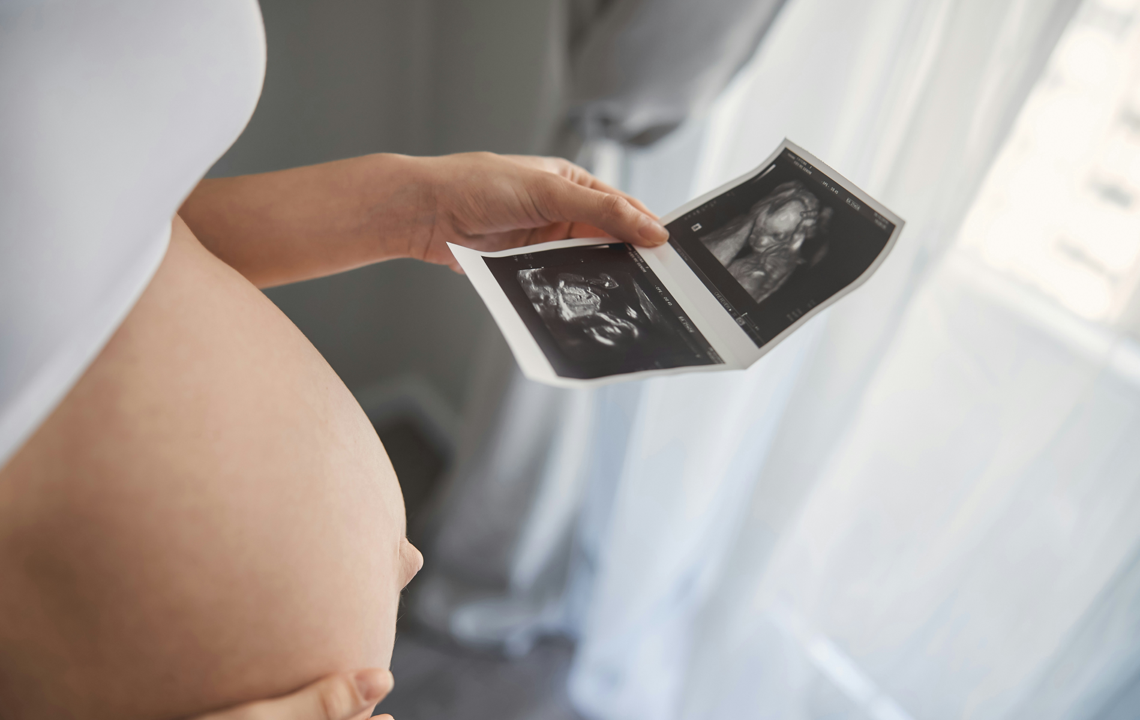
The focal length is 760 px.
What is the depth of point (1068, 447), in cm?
40.8
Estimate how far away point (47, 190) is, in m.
0.20
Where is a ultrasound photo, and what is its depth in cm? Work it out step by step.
Location: (600, 311)
Edges: (483, 258), (718, 359)
Span in the image = √((718 − 483)² + (359 − 258)²) = 256 px
True span ≈ 10.2 cm
Distance from the camera = focal length × true span / span in the image = 760 × 10.2 / 256 = 30.3 cm
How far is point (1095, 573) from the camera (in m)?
0.41
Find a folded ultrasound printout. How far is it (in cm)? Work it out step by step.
Location: (690, 281)
Edges: (505, 332), (899, 219)
Span in the image = √((899 − 505)² + (332 − 219)²) = 410 px
True span ≈ 16.7 cm
Distance from the camera = focal length × true span / span in the image = 760 × 16.7 / 410 = 31.0 cm
